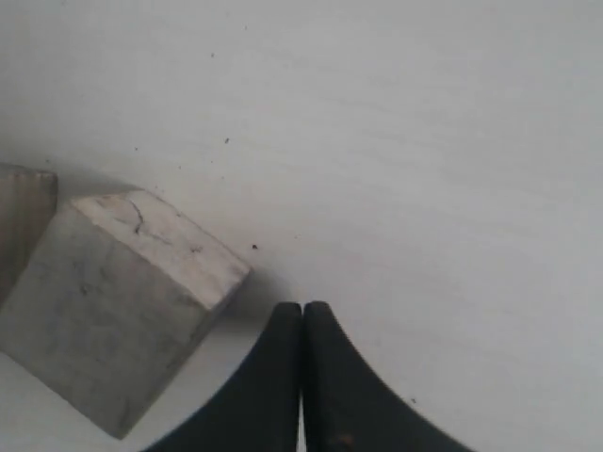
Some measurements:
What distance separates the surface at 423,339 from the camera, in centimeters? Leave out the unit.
13.3
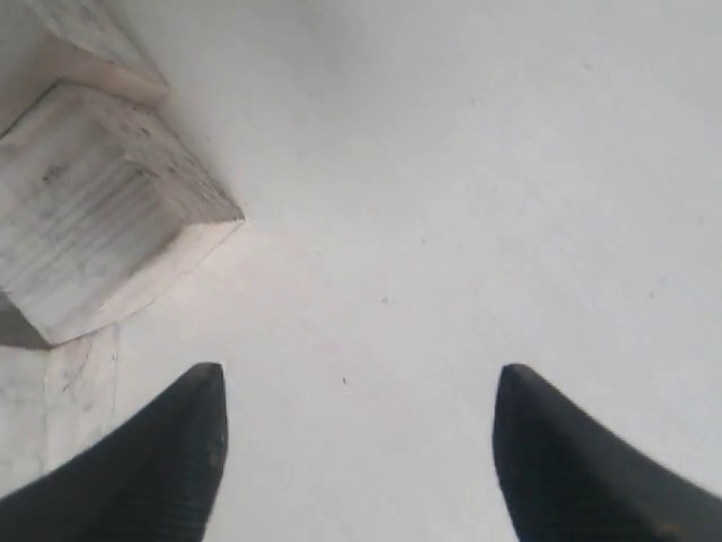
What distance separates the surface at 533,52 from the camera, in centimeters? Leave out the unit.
17.8
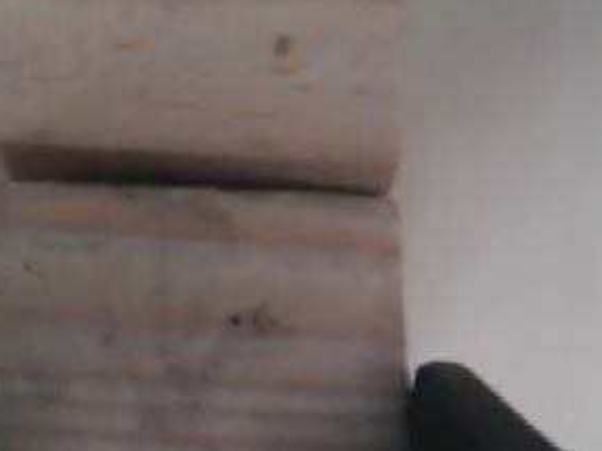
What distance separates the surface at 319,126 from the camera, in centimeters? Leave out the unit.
10.6
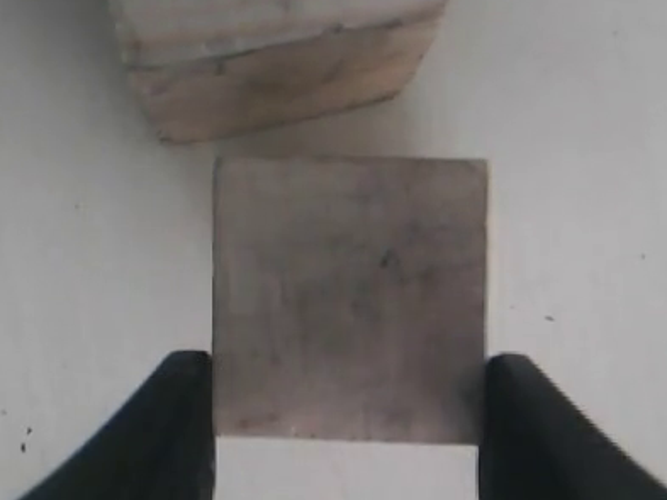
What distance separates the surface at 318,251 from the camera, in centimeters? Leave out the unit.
10.6
